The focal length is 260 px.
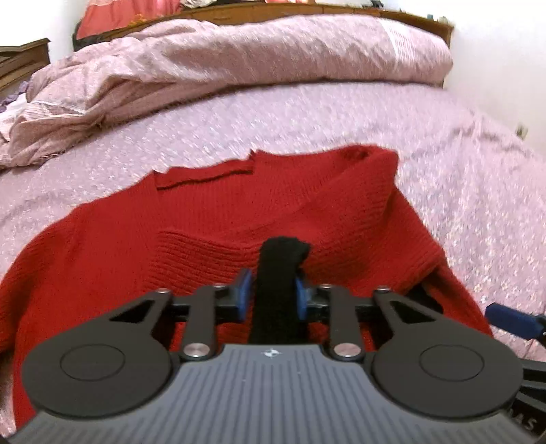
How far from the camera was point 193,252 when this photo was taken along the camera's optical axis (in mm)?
162

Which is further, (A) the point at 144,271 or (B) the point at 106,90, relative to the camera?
(B) the point at 106,90

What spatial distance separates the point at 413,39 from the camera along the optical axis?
0.569 meters

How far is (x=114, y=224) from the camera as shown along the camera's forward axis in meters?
0.245

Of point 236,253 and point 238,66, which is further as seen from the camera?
point 238,66

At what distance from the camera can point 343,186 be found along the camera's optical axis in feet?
0.643

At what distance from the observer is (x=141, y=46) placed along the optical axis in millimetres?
434

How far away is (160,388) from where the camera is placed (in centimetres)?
4.4

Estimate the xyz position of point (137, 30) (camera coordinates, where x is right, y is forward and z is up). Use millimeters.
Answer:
(-1177, 1546, 1603)

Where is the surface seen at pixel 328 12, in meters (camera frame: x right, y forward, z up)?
(0.490, 1.685, 1.774)

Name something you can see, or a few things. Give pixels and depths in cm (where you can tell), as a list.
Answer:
- black fabric strip [278, 273]
- bed [444, 178]: 28.0 cm
- red knitted garment [239, 212]: 25.2 cm

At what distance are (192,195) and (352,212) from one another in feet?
0.590

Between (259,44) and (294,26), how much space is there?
5.19 inches

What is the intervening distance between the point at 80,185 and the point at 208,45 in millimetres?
384

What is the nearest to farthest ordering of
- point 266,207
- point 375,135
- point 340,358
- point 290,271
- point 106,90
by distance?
1. point 340,358
2. point 290,271
3. point 266,207
4. point 375,135
5. point 106,90

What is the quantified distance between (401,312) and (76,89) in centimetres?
71.4

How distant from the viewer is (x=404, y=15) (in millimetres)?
1312

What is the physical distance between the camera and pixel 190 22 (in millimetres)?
748
